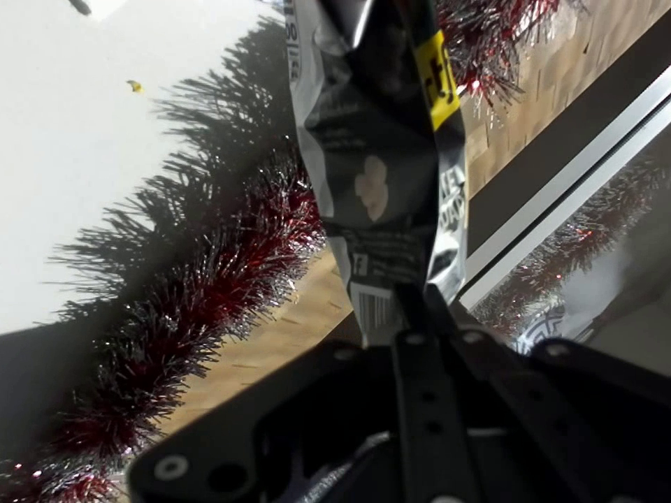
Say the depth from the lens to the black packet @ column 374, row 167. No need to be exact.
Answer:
0.15 m
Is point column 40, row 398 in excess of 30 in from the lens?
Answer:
No
